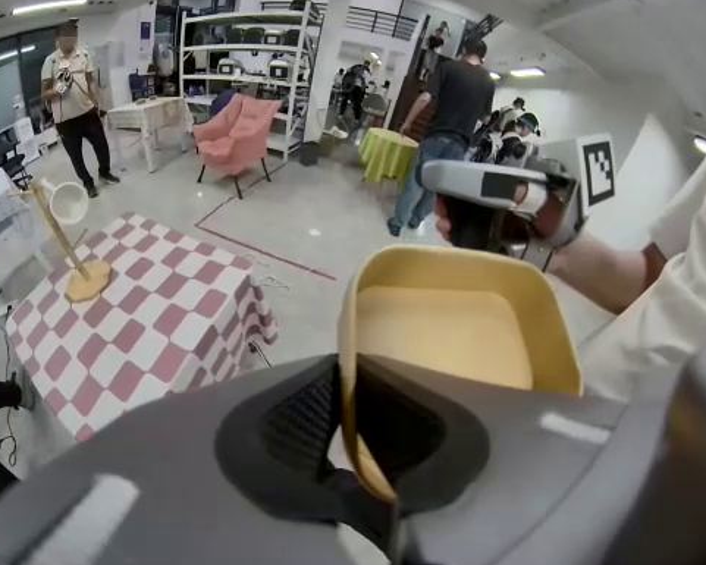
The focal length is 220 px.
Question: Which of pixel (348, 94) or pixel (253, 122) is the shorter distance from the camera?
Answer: pixel (253, 122)

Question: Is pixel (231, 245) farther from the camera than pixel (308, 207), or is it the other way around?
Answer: pixel (308, 207)

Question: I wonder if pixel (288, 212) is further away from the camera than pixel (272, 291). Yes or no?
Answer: yes

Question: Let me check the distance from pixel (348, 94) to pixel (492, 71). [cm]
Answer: 383

